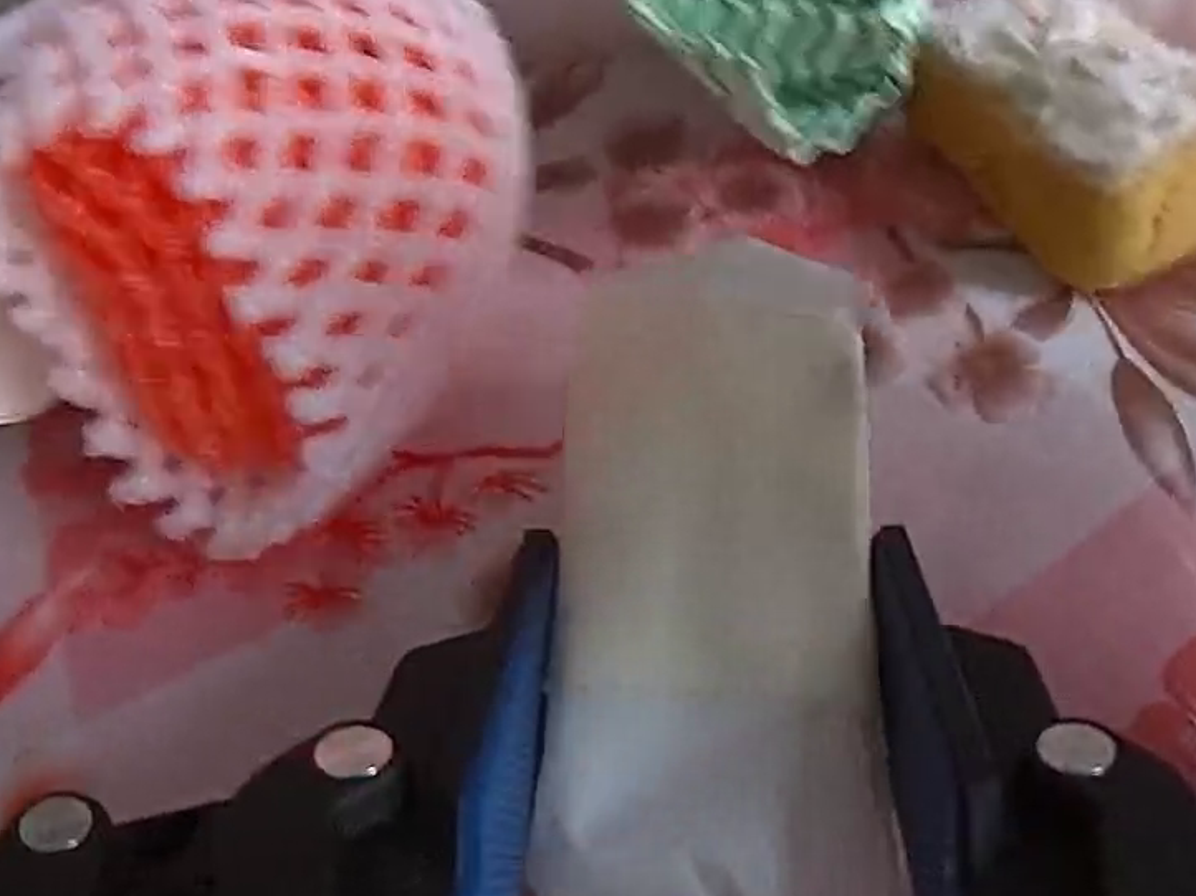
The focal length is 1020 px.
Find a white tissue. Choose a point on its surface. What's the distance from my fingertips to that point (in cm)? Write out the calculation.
Where the fingertips would meet: at (714, 577), depth ≈ 13.1 cm
White tissue: at (717, 830), depth ≈ 9.3 cm
Forward = object depth - fingertip depth = 9.3 - 13.1 = -3.8 cm
Right of the fingertips ≈ 0.0 cm
Down from the fingertips ≈ 1.8 cm
Distance = √(forward² + right² + down²) = √((-3.8)² + 0.0² + 1.8²) = 4.2 cm
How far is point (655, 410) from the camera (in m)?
0.120
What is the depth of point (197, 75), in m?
0.118
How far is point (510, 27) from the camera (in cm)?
23.5
